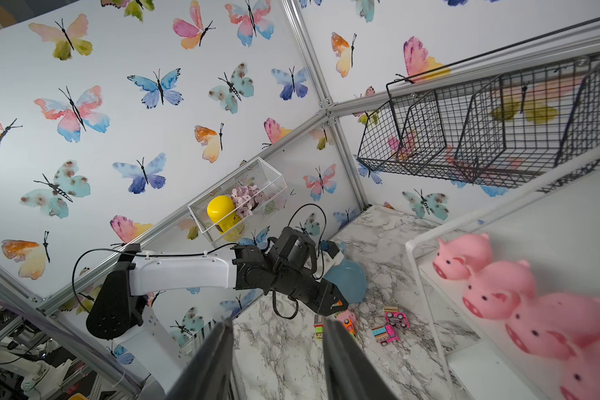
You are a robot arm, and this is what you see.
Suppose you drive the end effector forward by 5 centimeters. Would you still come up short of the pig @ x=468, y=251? yes
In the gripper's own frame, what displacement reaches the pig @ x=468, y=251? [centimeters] right 17.0 centimeters; down 3.6 centimeters; forward 10.2 centimeters
